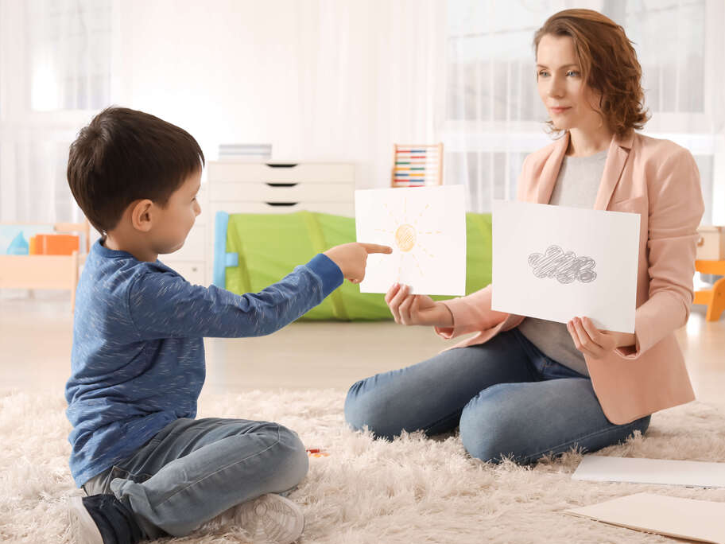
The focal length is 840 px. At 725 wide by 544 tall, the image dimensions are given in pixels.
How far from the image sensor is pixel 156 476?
1.09 meters

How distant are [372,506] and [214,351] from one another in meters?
1.61

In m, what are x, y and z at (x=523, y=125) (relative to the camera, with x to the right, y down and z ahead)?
(0.85, -0.77, 4.43)

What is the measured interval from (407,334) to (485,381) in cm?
146

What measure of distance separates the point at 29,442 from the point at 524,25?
11.8ft

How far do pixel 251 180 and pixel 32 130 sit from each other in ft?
4.18

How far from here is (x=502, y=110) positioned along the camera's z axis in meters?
4.44

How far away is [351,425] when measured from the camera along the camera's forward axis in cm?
165

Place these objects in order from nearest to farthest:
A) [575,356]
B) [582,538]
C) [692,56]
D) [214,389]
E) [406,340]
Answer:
[582,538], [575,356], [214,389], [406,340], [692,56]

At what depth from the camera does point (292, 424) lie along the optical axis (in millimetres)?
1730

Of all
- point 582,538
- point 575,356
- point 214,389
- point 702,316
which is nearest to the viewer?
point 582,538

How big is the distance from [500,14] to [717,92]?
1200 mm

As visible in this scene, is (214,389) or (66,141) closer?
(214,389)

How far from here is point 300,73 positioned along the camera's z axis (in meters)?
4.54

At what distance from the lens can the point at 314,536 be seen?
1.11 metres

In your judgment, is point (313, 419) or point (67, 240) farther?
point (67, 240)

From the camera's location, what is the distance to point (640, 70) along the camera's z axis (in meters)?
1.53

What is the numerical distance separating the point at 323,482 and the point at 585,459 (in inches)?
18.6

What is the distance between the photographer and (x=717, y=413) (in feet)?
6.04

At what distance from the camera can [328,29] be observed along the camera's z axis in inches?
177

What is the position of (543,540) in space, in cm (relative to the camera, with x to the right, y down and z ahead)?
(23, 35, 108)

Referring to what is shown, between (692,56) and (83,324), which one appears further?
(692,56)

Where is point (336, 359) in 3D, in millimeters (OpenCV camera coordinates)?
(-78, 265, 2571)
